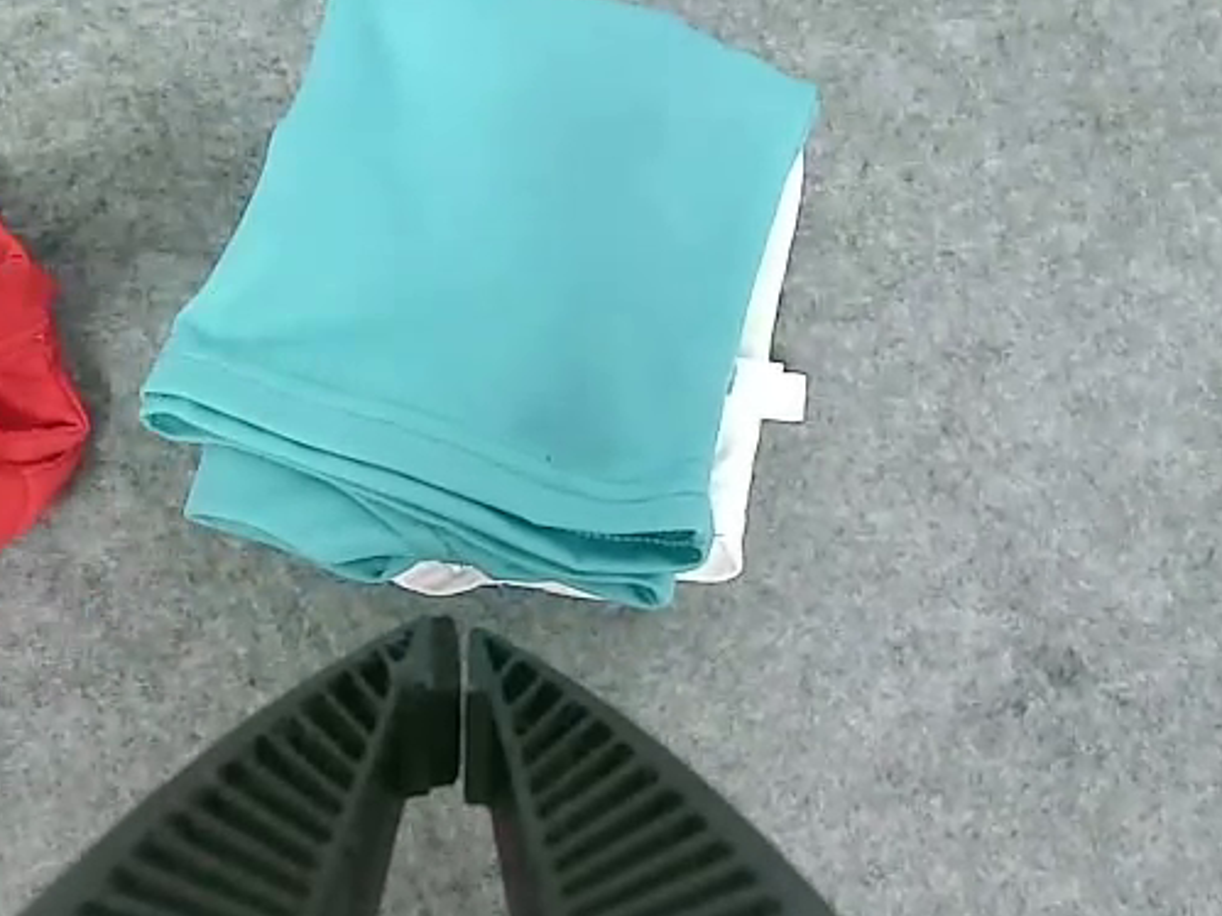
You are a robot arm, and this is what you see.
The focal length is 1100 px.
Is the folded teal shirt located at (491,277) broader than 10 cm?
Yep.
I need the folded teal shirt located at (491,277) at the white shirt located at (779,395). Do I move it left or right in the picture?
right
